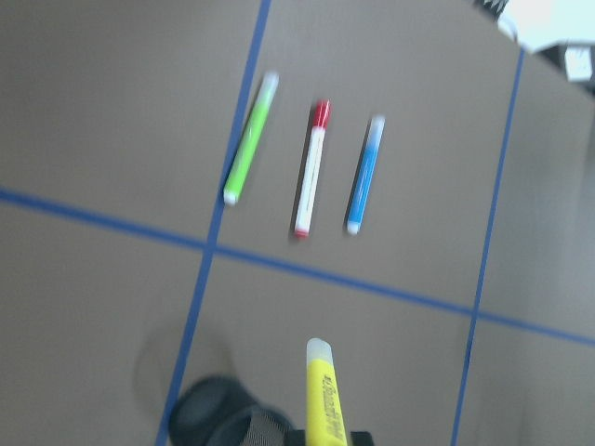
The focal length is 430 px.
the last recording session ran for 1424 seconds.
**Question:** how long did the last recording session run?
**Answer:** 1424 seconds

**Question:** I need to know which is nearer the camera, the spot at pixel x=83, y=422 or the spot at pixel x=411, y=82.
**Answer:** the spot at pixel x=83, y=422

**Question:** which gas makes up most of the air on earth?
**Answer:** nitrogen

**Question:** Distance of the spot at pixel x=451, y=348 relative to the spot at pixel x=33, y=280? Roughly is fine.
**Answer:** 0.48 m

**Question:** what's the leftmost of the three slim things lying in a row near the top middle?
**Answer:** it's a slim green stick that looks like a marker or pen.

**Question:** Please tell me the depth of the point at x=323, y=394 as seen from the camera. Roughly is fine.
**Answer:** 0.17 m

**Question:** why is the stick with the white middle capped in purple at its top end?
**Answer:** its top end is actually red, not purple.

**Question:** Please report the distance between the lens and the spot at pixel x=451, y=348. Roughly is fine.
**Answer:** 0.57 m

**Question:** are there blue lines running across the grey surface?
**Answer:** yes, several blue lines cross the grey surface.

